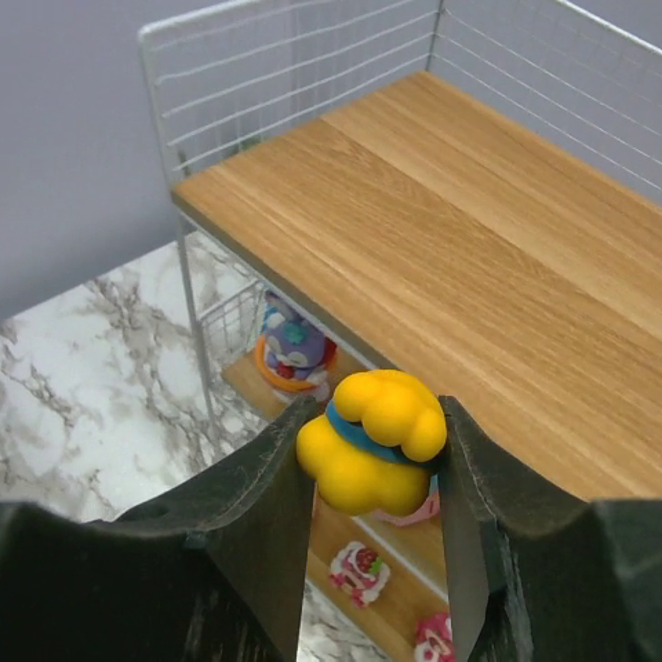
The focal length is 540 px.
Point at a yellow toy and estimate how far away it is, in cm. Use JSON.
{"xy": [370, 451], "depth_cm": 11.0}
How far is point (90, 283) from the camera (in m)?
0.705
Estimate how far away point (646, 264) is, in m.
0.266
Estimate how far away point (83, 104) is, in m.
0.593
